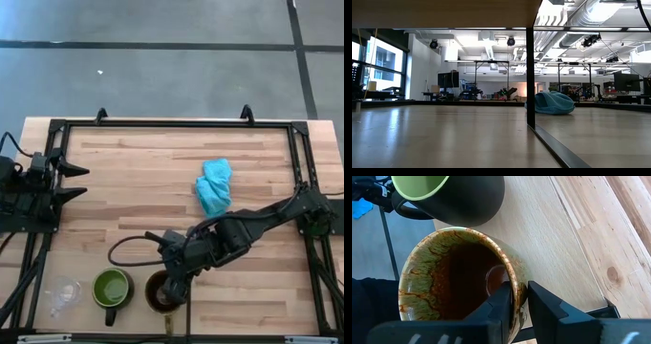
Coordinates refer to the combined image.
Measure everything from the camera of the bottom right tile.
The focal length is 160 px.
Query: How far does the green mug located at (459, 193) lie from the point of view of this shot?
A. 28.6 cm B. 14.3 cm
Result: B
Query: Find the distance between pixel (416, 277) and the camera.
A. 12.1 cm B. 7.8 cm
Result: A
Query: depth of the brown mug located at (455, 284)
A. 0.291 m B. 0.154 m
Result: B
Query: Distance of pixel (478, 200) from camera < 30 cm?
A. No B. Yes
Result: B
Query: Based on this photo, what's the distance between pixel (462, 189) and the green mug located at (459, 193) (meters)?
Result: 0.004 m
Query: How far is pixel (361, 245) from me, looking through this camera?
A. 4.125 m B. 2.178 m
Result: B
